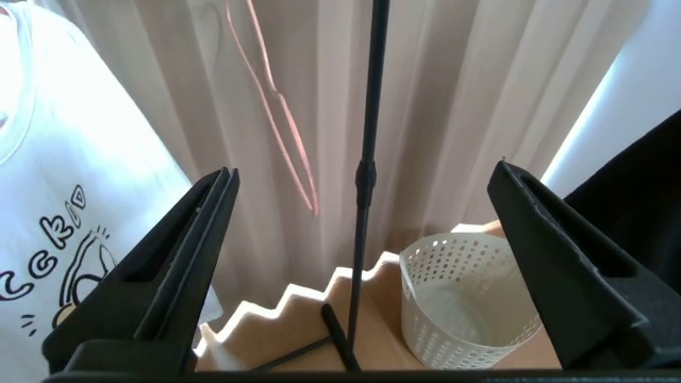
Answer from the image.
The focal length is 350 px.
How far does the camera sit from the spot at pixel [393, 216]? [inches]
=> Approx. 49.0in
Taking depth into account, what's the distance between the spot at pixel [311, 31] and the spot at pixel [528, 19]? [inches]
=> Approx. 23.9in
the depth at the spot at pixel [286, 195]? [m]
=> Approx. 0.945m
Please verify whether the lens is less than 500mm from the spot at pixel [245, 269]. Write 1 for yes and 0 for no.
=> 0
